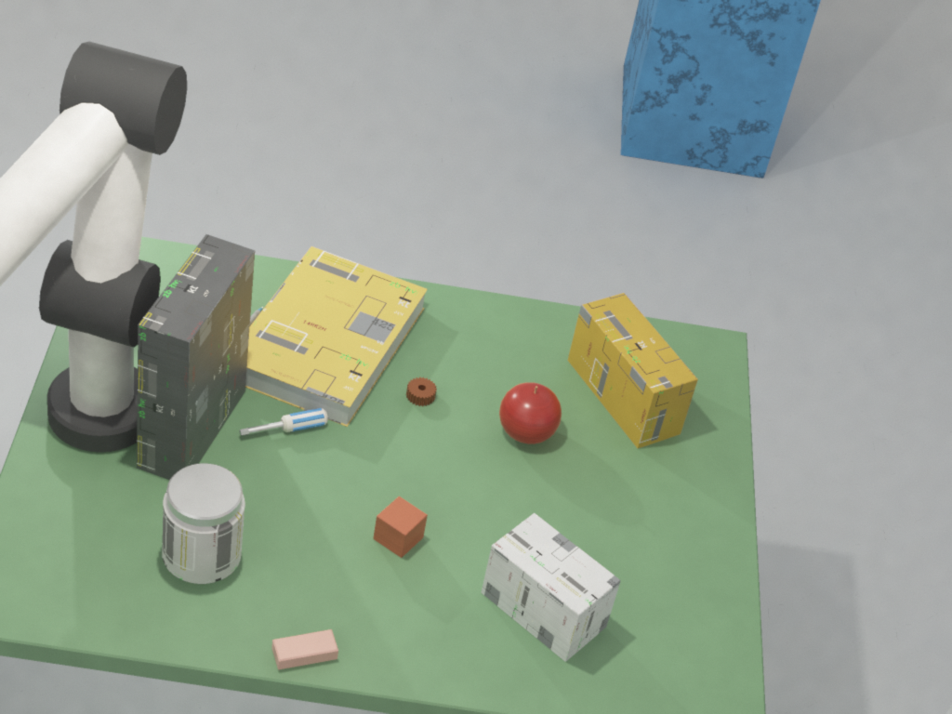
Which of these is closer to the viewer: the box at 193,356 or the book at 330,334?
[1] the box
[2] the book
1
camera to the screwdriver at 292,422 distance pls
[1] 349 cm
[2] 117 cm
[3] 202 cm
3
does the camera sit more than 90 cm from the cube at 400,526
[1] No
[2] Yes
2
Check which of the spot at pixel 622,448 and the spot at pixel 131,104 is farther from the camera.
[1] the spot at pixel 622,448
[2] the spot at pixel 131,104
1
